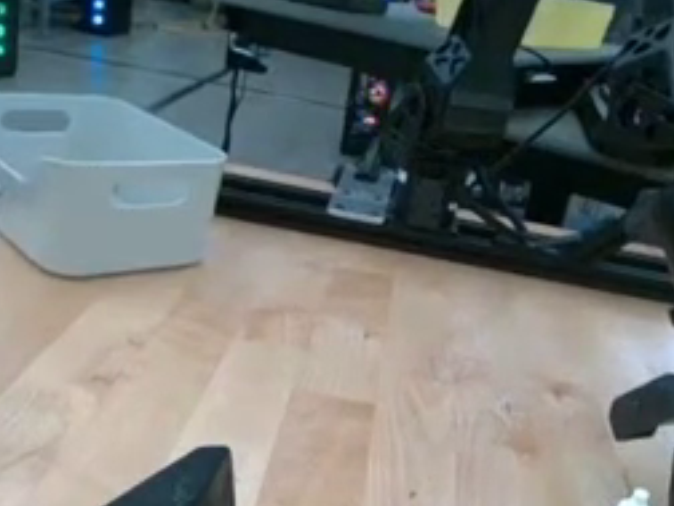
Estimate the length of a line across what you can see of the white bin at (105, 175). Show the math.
Actual span ≈ 14.7 cm
Edge pixels: (1, 182), (217, 189)
Span in pixels = √((217 − 1)² + (189 − 182)²) = 216 px
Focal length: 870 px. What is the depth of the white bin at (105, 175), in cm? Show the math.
Depth = focal length × actual span / span in pixels = 870 × 14.7 / 216 = 59.2 cm
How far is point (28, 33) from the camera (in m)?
5.584
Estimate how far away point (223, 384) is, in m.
0.493
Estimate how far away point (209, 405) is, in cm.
46.9
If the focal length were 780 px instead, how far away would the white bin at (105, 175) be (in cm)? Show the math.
Depth = focal length × actual span / span in pixels = 780 × 14.7 / 216 = 53.1 cm
